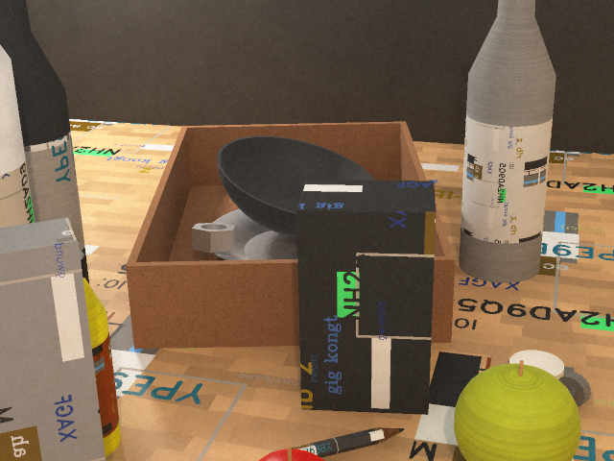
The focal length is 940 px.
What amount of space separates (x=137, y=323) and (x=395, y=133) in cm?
44.7

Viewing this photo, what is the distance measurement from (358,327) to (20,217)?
11.01 inches

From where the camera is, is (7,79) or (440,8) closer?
(7,79)

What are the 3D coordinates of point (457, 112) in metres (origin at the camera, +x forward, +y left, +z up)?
(1.230, -0.197, 0.155)

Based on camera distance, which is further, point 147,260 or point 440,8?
point 440,8

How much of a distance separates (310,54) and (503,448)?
2.591 ft

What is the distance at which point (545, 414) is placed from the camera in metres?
0.563

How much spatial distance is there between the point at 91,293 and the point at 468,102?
39.5cm

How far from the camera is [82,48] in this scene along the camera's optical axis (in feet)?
4.399

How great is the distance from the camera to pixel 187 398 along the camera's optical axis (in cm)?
69.9

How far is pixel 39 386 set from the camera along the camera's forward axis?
533 millimetres

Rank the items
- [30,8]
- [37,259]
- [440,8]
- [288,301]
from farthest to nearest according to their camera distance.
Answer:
[30,8] > [440,8] > [288,301] > [37,259]

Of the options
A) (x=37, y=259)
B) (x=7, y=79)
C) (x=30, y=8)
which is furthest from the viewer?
(x=30, y=8)

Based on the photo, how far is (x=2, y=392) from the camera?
20.72 inches

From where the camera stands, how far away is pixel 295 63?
1.264m

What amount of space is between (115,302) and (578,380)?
0.409 metres

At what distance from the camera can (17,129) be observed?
2.341ft

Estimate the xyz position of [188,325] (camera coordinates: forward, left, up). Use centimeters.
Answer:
(75.9, 9.6, -7.7)

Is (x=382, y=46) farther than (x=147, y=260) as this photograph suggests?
Yes

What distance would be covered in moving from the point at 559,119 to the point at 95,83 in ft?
2.145

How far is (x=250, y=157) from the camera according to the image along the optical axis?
99.1cm

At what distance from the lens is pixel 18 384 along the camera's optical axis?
52.8 cm

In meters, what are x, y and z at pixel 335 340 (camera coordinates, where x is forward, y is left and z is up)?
(0.656, -0.020, -0.077)
